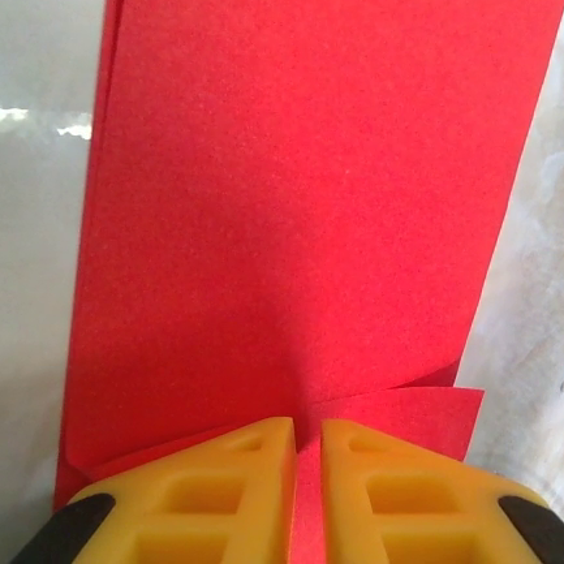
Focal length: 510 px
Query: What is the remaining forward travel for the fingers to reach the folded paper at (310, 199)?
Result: The folded paper at (310, 199) is 0.7 centimeters ahead.
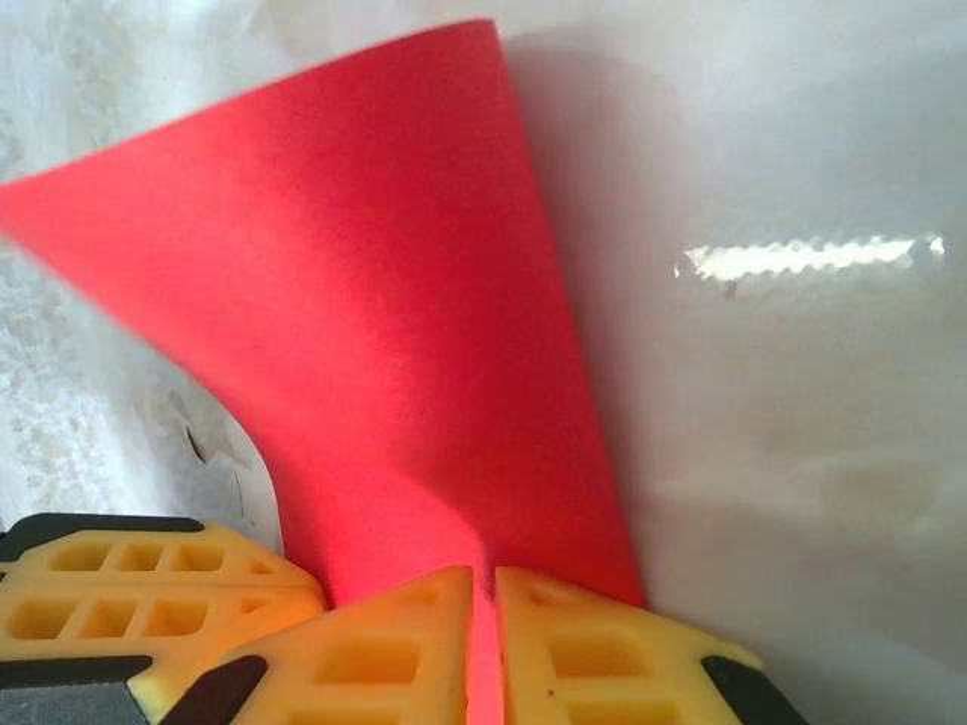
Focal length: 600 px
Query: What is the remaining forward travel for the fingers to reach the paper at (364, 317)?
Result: The paper at (364, 317) is 1.0 centimeters ahead.
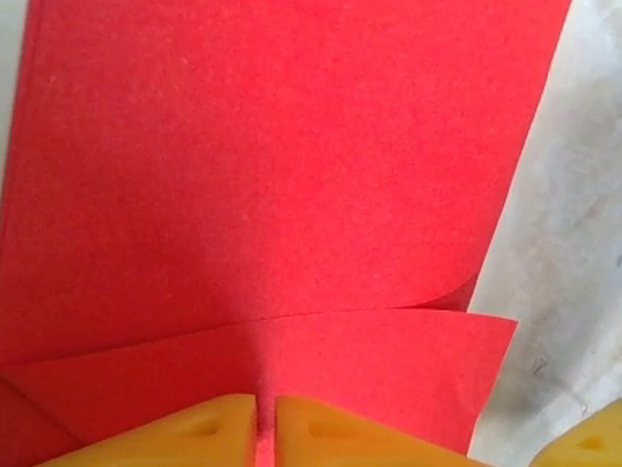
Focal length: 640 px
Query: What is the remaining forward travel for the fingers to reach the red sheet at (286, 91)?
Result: The red sheet at (286, 91) is 0.5 centimeters ahead.
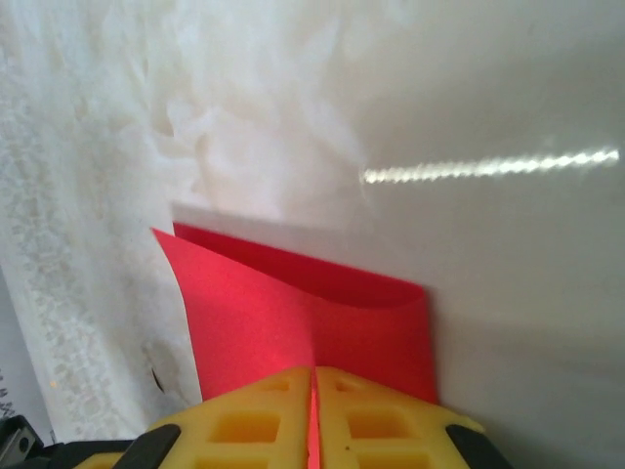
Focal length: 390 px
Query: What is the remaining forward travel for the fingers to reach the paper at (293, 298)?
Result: The paper at (293, 298) is 0.6 centimeters ahead.
